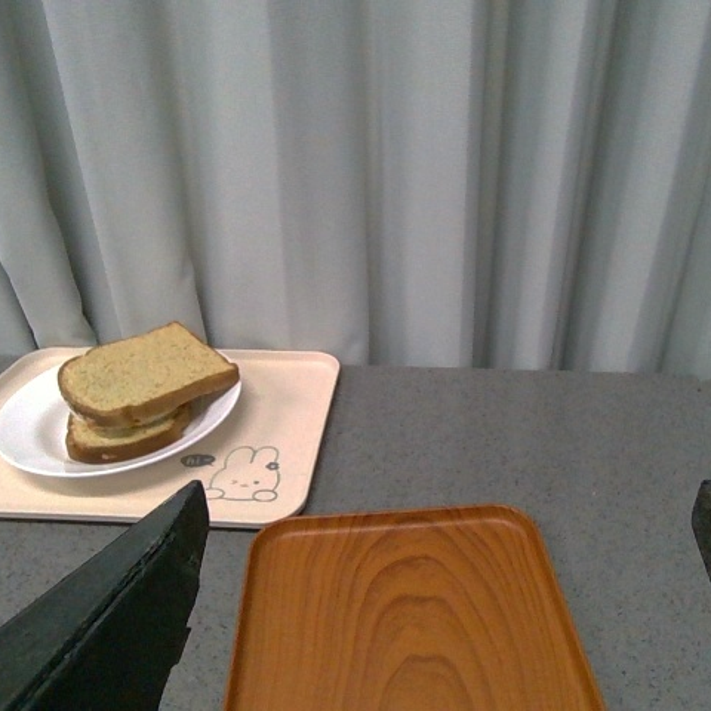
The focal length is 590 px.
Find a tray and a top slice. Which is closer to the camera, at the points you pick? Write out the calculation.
Tray: at (434, 608), depth ≈ 40.5 cm
Top slice: at (131, 381), depth ≈ 52.7 cm
Compare the depths: 40.5 < 52.7
Answer: tray
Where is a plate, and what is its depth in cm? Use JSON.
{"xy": [28, 430], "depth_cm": 57.5}
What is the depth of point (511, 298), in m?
0.671
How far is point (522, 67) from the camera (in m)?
0.556
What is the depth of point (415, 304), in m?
0.667
